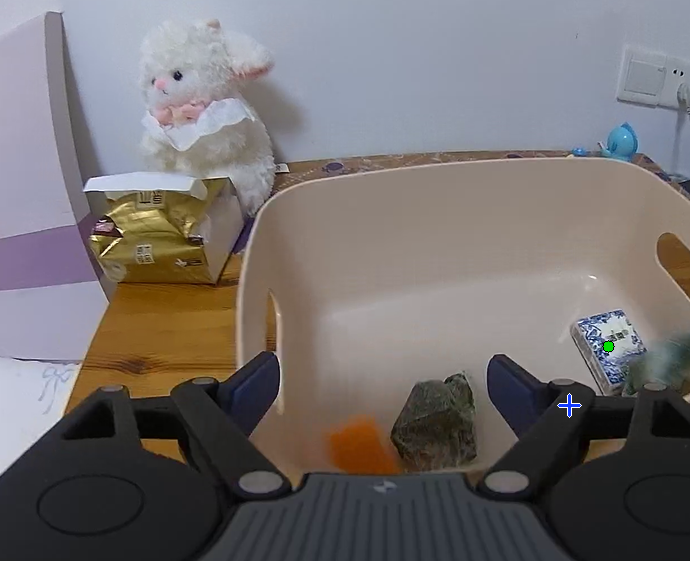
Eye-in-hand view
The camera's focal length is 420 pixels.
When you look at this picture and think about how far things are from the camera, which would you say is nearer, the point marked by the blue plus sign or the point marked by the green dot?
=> The point marked by the blue plus sign
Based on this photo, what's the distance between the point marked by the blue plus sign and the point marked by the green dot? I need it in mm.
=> Roughly 216 millimetres
